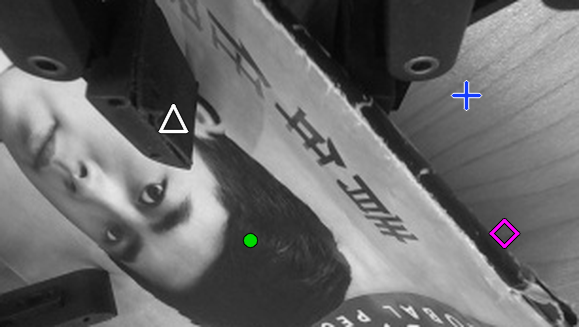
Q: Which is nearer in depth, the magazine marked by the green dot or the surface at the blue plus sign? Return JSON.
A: {"answer": "surface at the blue plus sign"}
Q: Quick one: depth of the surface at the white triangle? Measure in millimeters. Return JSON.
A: {"answer_mm": 85}
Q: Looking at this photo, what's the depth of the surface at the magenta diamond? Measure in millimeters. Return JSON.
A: {"answer_mm": 117}
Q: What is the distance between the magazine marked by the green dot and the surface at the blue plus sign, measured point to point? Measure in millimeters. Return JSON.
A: {"answer_mm": 79}
